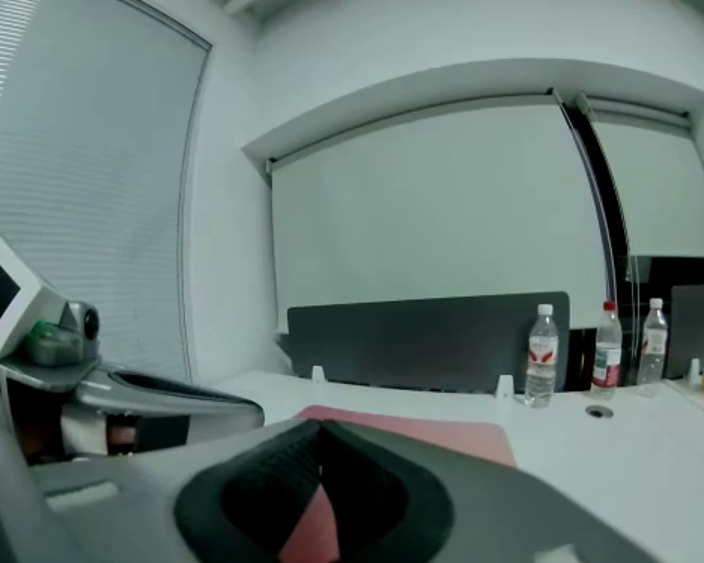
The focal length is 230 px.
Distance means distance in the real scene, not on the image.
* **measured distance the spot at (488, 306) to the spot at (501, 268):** 24.5 cm.
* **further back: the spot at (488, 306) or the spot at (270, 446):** The spot at (488, 306).
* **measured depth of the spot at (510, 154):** 67.1 cm.
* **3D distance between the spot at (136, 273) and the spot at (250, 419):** 71.1 cm.
